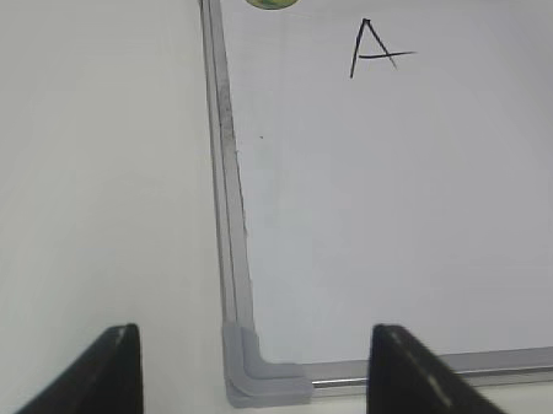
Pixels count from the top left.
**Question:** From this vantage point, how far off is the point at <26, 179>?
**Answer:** Around 42.9 cm

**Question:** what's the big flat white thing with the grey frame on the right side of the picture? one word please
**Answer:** whiteboard

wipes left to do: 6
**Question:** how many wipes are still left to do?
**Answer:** 6 wipes left

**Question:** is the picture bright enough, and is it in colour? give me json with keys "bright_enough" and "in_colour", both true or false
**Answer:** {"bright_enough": true, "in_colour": true}

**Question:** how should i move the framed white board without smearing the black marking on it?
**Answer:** hold it by the frame

